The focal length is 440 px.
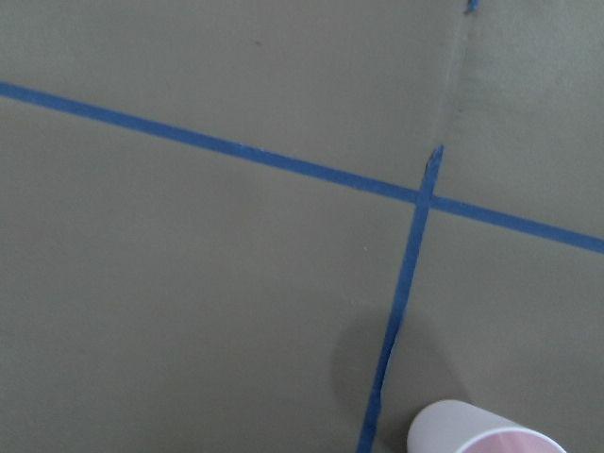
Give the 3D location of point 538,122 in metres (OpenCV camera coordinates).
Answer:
(0.172, -0.078, 0.319)

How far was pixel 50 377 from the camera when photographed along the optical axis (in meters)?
0.29

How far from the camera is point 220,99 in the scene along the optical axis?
310 mm

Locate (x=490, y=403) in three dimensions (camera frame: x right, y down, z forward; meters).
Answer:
(0.128, 0.119, 0.300)

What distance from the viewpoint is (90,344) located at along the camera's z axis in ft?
0.95

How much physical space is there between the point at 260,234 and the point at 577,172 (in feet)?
0.76

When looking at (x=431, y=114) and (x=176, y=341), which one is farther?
(x=431, y=114)

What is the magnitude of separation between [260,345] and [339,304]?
0.198 feet

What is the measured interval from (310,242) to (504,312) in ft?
0.47

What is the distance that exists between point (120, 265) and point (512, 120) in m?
0.29

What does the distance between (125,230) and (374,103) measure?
19.5 cm

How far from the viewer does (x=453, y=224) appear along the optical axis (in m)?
0.31

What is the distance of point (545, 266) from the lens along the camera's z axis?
1.017ft

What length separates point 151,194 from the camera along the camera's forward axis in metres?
0.30

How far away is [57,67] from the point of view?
30.6 cm

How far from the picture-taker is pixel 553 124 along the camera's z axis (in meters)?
0.32

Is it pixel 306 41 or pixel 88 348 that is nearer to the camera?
pixel 88 348

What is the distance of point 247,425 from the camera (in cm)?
29.1

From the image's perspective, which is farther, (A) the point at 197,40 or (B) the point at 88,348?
(A) the point at 197,40

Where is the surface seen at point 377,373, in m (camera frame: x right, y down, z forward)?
(0.051, 0.098, 0.298)

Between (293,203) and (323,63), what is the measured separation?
4.08 inches
